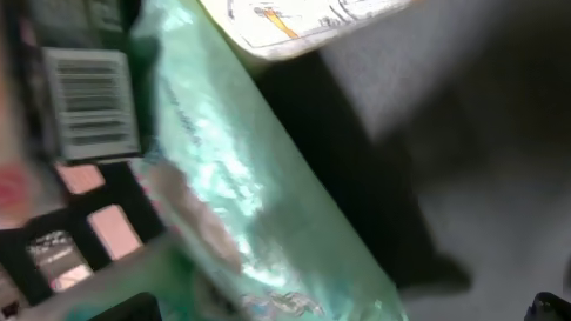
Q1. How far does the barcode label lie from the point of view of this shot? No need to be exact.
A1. 110 mm.

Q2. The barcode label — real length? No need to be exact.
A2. 32 mm.

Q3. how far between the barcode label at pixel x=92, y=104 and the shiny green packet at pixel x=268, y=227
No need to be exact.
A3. 63 mm.

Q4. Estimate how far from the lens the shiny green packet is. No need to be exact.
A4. 103 mm.

